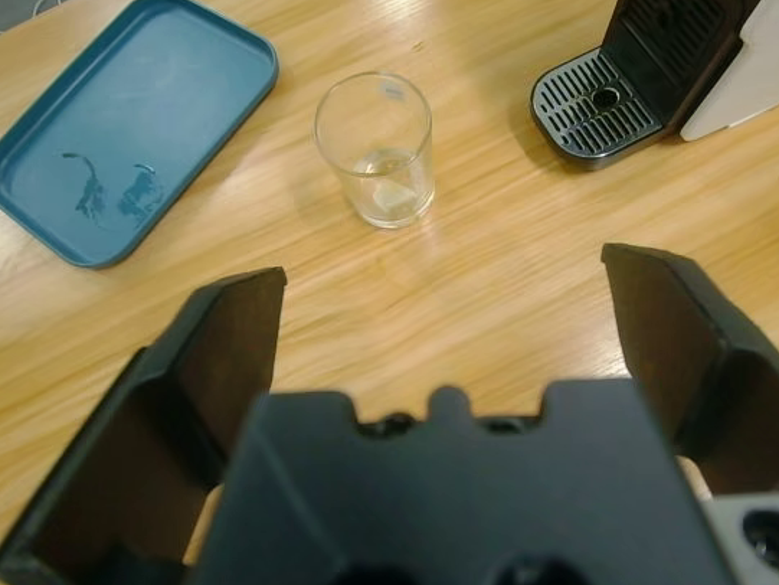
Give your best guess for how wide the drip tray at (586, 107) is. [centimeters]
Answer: 7.3
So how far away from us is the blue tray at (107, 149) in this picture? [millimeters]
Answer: 357
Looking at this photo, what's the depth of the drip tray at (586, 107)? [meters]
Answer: 0.319
